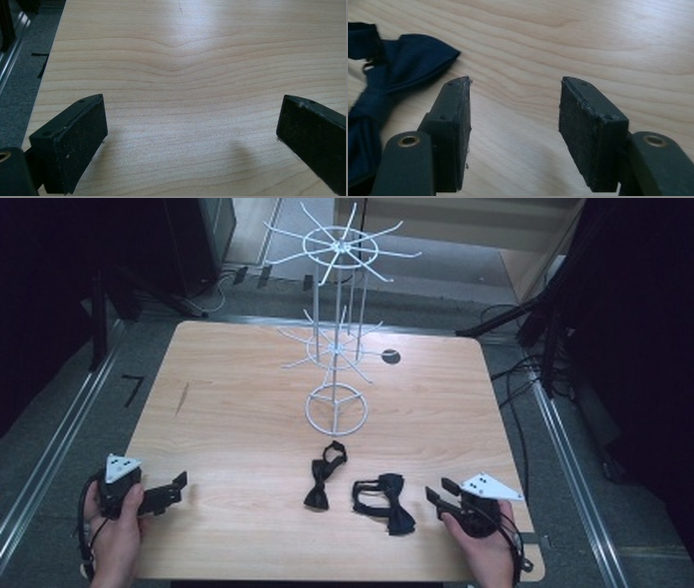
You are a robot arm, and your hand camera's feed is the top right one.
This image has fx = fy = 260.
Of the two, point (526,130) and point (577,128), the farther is point (526,130).
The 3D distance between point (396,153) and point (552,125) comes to 0.093m.
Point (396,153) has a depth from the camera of 0.062m.
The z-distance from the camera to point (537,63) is 0.164m.
